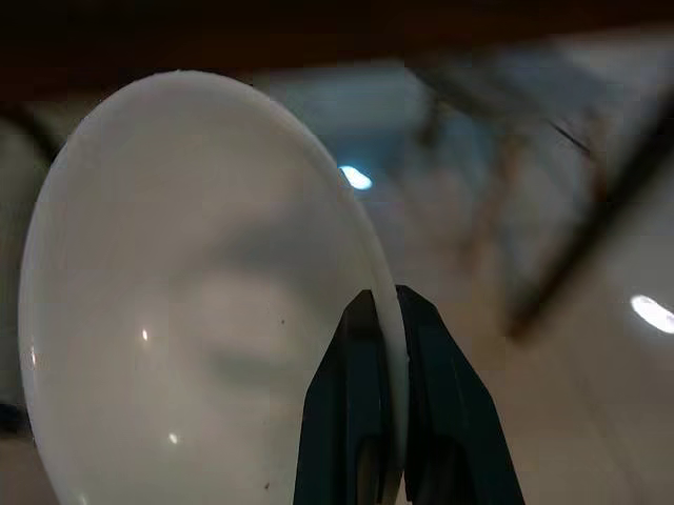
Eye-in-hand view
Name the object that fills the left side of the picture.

It is a glossy white dish that looks like a plate.

How far is the spot at <141, 362> from where the picture was taken?

That's 145 mm.

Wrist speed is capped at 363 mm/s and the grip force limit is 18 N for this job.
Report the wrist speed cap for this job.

363 mm/s

Between the spot at <344, 387> and the plate at <201, 296>, which is at greater depth?

I think the plate at <201, 296>.

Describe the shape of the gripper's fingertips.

The fingertips are angular and taper towards a narrow end.

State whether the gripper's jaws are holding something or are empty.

The jaws are holding the rim of a white dish.

